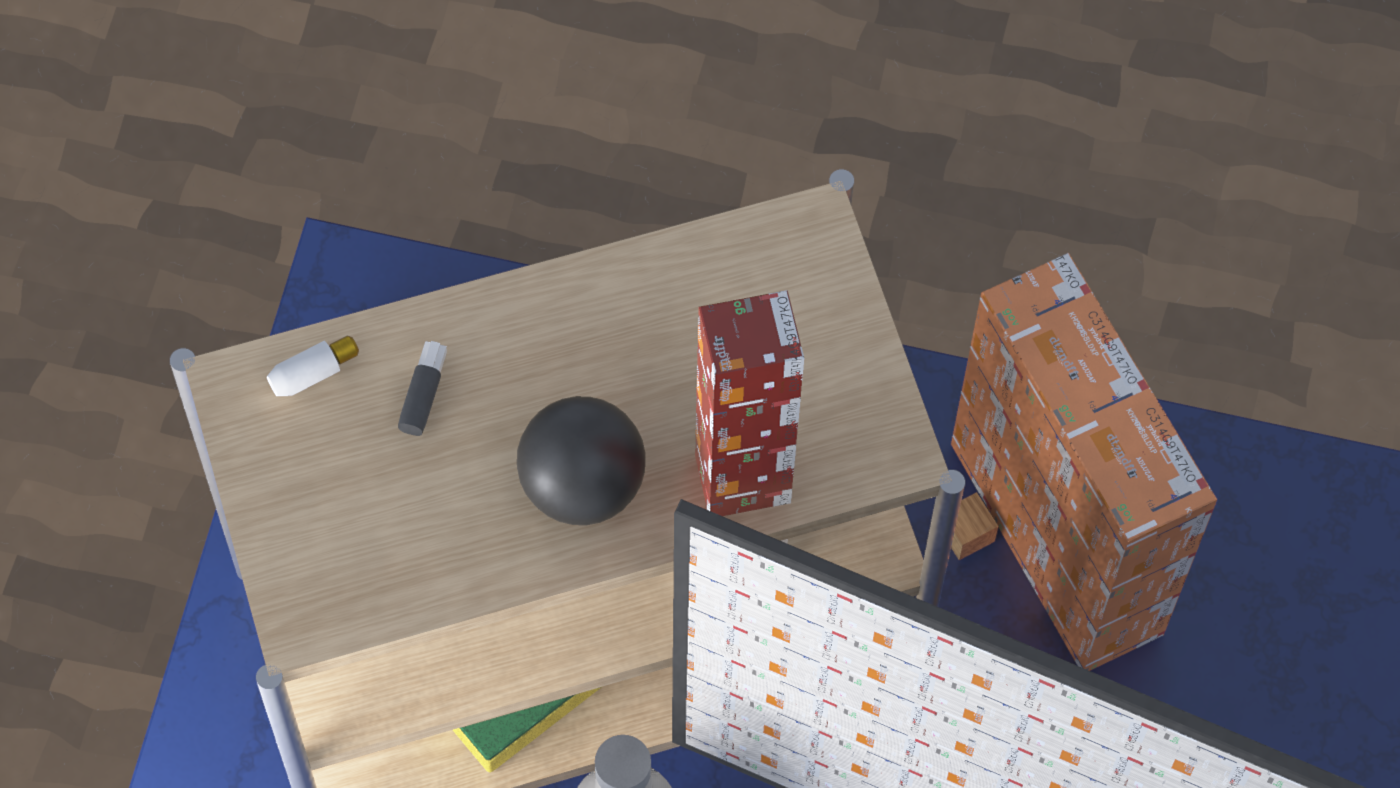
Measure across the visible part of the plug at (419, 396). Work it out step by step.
Real size ≈ 5.3 cm
Edge pixels: (408, 433), (437, 342)
Size in the image = √((437 - 408)² + (433 - 342)²) = 96 px
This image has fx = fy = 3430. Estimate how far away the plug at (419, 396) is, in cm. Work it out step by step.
Distance = focal length × real size / size in the image = 3430 × 5.3 / 96 = 189.4 cm
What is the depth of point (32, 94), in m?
3.25
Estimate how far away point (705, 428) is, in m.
1.72
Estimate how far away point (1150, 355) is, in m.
3.15
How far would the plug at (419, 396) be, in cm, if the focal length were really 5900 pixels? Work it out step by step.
Distance = focal length × real size / size in the image = 5900 × 5.3 / 96 = 325.7 cm
